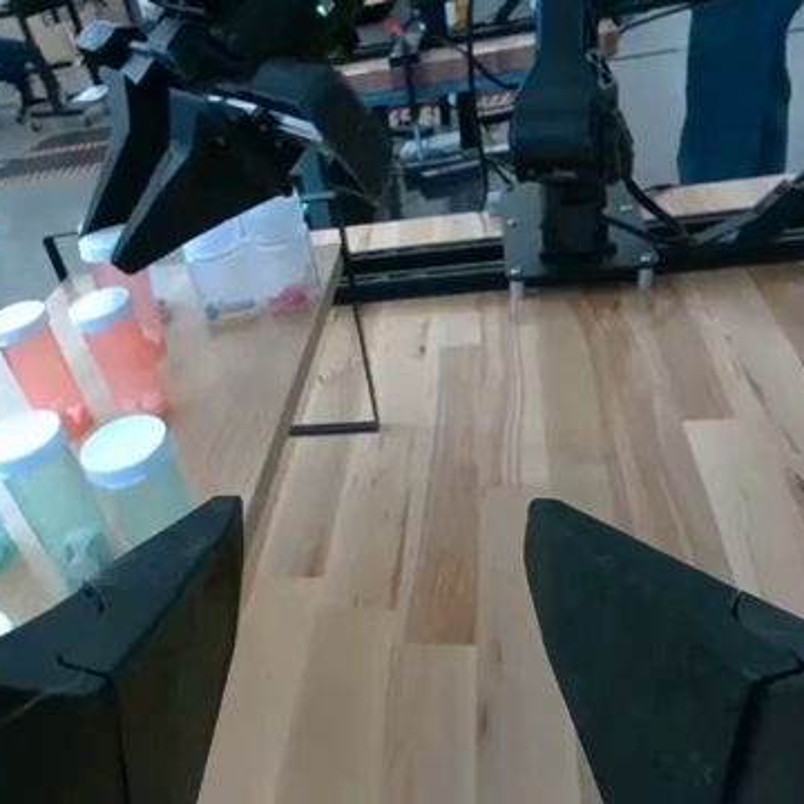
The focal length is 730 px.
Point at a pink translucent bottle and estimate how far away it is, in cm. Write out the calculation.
Pixel: (101, 313)
Endpoints: (98, 367), (148, 342)
Apparent size = √((148 − 98)² + (367 − 342)²) = 56 px
Real size ≈ 2.4 cm
Distance from the camera = focal length × real size / apparent size = 730 × 2.4 / 56 = 31.3 cm
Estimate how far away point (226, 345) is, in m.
0.38
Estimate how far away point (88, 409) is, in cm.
34.5
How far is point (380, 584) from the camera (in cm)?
42.3
